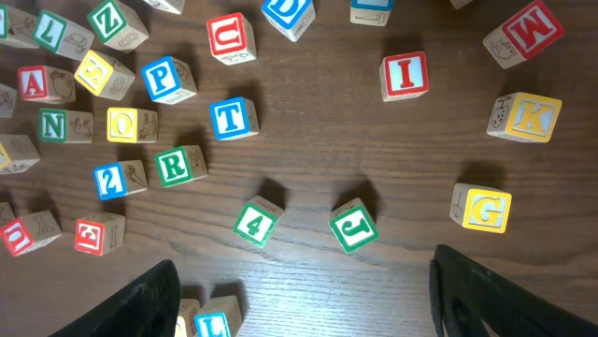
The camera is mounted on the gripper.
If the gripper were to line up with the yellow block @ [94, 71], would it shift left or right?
left
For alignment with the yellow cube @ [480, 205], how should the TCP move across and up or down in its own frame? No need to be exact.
right by 14 cm, down by 5 cm
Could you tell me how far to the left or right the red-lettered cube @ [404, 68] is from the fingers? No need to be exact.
right by 8 cm
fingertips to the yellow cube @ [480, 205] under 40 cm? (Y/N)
Y
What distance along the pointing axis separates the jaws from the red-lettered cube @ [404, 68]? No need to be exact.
16 cm
